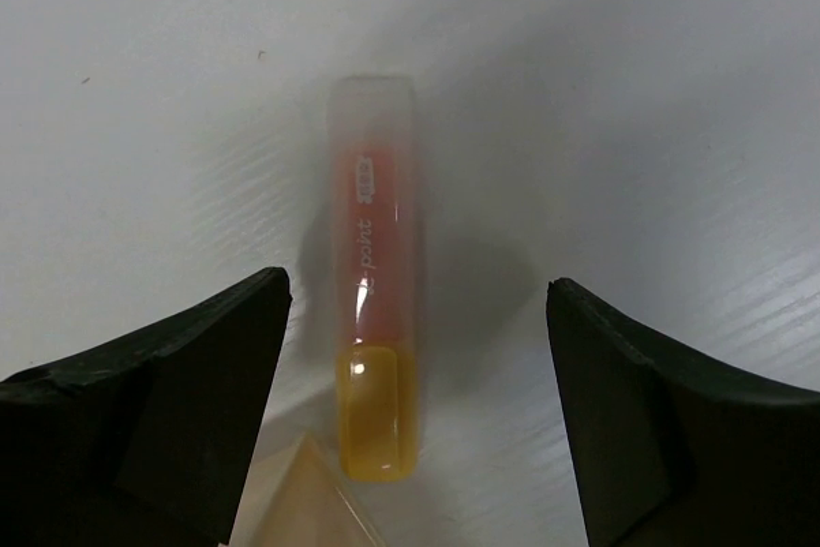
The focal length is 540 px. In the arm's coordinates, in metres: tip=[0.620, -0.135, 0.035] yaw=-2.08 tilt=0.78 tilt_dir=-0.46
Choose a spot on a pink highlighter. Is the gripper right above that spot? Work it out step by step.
Pink highlighter: pixel (371, 107)
Spot straight below the gripper: (417, 277)
Gap right in the image: about -0.013 m
Gap up in the image: about 0.050 m
Image right, in the arm's axes = (cos(yaw), sin(yaw)) = (cos(-2.08), sin(-2.08)) = (-0.487, -0.873)
Image up, in the arm's axes = (-sin(yaw), cos(yaw)) = (0.873, -0.487)
Move = gap right * image right + gap up * image up = -0.013 * (-0.487, -0.873) + 0.050 * (0.873, -0.487) = (0.050, -0.013) m
Goal = tip + move = (0.620, -0.135) + (0.050, -0.013) = (0.670, -0.148) m
Distance to move = sqrt(0.050^2 + (-0.013)^2) = 0.052 m
Lined up (within 0.02 m)? 0.052 >= 0.02, so no
